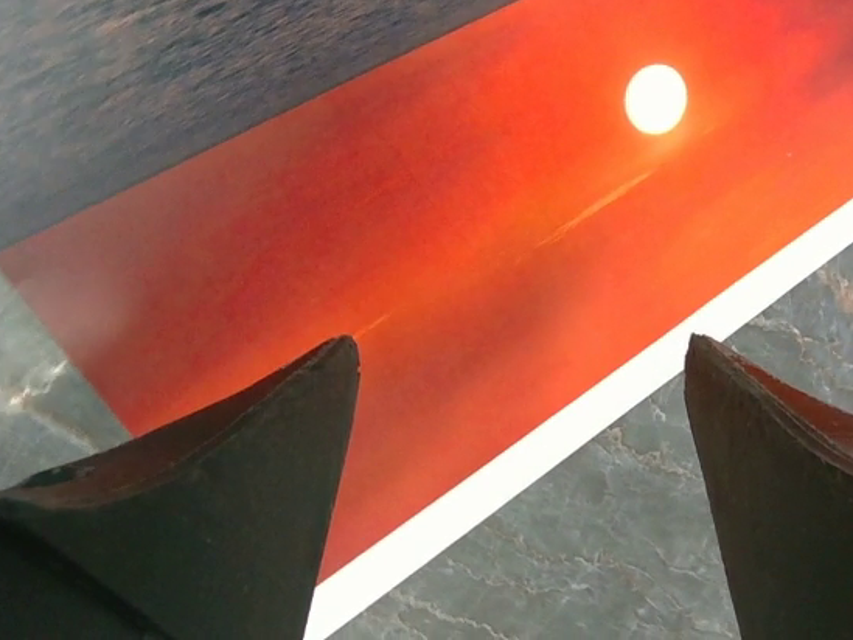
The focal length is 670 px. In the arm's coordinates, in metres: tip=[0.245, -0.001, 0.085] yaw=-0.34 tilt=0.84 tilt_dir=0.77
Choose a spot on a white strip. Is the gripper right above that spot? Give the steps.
White strip: at (483, 493)
Going straight down, the gripper lands at: (417, 291)
Error right in the picture: about 0.023 m
Error up in the picture: about -0.075 m
Picture right, in the arm's axes = (cos(yaw), sin(yaw)) = (cos(-0.34), sin(-0.34)) = (0.943, -0.333)
Picture up, in the arm's axes = (-sin(yaw), cos(yaw)) = (0.333, 0.943)
Move = error right * picture right + error up * picture up = 0.023 * (0.943, -0.333) + (-0.075) * (0.333, 0.943) = (-0.003, -0.078) m
New position = tip + move = (0.245, -0.001) + (-0.003, -0.078) = (0.242, -0.079) m
Length of the move = sqrt((-0.003)^2 + (-0.078)^2) = 0.078 m
Lined up (within 0.02 m)? 0.078 >= 0.02, so no
